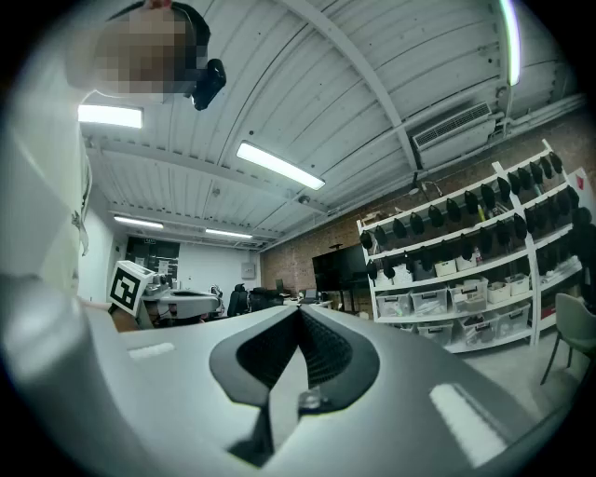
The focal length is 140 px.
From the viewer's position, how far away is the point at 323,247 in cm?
314.8

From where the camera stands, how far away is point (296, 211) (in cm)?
329.2

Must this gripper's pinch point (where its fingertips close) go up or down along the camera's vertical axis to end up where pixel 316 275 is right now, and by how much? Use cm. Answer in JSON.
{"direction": "down", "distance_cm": 69.7}

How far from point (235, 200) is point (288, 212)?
124.9 centimetres

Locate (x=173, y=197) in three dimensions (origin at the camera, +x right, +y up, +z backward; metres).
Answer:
(-2.443, 0.774, -2.149)

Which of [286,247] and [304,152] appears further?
[286,247]

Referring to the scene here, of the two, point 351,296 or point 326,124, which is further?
point 351,296

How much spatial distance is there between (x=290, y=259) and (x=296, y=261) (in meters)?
0.303

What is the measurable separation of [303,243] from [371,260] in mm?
2168

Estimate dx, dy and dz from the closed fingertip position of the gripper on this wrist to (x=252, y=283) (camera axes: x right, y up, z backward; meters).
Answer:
(-1.764, -1.729, -4.960)

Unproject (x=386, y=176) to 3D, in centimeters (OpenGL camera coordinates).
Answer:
(157.3, 109.7, -221.6)

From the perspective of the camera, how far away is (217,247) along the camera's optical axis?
471.6cm

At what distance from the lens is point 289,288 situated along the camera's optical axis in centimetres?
388.3

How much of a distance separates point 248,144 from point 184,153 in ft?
3.456

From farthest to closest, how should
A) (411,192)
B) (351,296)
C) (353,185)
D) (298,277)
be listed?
(298,277), (353,185), (351,296), (411,192)

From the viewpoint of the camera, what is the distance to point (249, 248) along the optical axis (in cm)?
504.6

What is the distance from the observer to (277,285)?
383.9cm

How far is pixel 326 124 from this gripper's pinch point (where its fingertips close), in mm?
1810

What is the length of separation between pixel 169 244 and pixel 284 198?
14.573 feet

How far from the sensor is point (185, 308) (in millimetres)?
171

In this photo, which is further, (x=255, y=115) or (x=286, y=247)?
(x=286, y=247)

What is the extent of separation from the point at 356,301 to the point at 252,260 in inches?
161.82

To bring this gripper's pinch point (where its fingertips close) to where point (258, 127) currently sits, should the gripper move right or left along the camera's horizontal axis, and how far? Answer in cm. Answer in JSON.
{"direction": "left", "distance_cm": 44.1}

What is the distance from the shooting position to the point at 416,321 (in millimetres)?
1143

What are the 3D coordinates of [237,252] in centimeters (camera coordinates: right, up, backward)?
(-237.1, -58.5, -516.2)

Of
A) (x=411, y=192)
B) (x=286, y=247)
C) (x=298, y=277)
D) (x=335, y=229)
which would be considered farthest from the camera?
(x=286, y=247)

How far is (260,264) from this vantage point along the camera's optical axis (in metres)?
5.478
